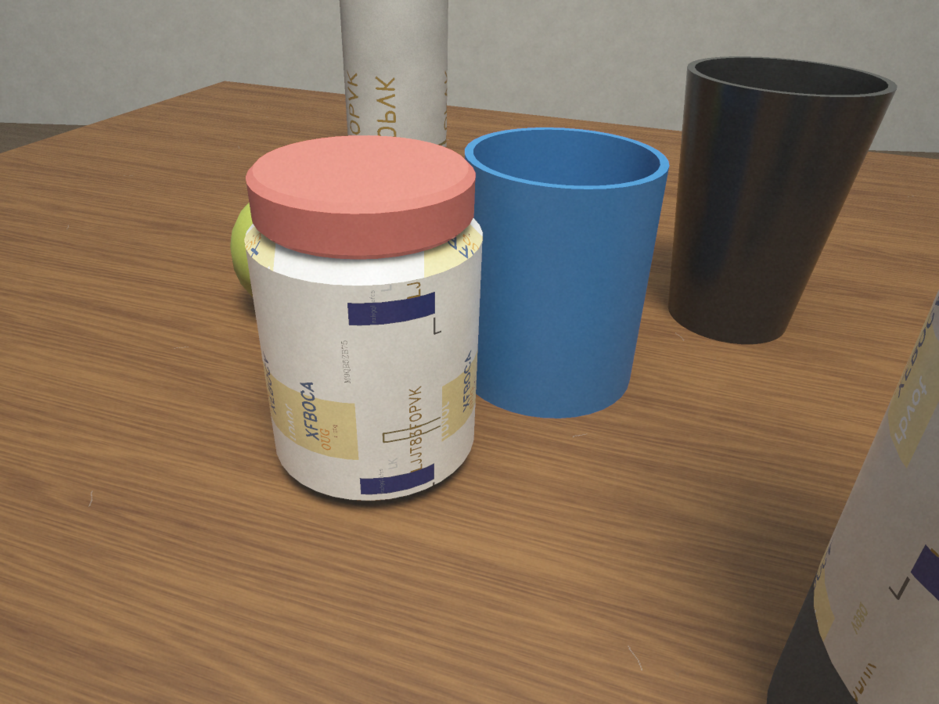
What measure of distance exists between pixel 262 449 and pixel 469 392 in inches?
3.09

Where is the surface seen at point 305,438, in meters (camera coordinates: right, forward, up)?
(-0.049, 0.210, -0.026)

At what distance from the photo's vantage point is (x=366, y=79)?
1.419 ft

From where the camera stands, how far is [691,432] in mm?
261

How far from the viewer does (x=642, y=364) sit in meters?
0.30

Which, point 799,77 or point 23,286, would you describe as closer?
point 799,77

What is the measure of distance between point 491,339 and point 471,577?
89 millimetres

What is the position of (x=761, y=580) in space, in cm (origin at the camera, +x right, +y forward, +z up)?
(8.4, 20.4, -6.6)

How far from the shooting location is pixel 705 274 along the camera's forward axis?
0.30 m

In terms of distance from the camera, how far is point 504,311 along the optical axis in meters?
0.25

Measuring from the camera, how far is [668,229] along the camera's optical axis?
16.81 inches

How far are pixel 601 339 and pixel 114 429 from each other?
177mm

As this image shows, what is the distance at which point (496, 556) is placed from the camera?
0.21 metres

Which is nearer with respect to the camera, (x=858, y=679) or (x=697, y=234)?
(x=858, y=679)

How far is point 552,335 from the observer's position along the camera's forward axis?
0.25 m

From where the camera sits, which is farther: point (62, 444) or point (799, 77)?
point (799, 77)

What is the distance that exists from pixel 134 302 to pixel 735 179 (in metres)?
0.27
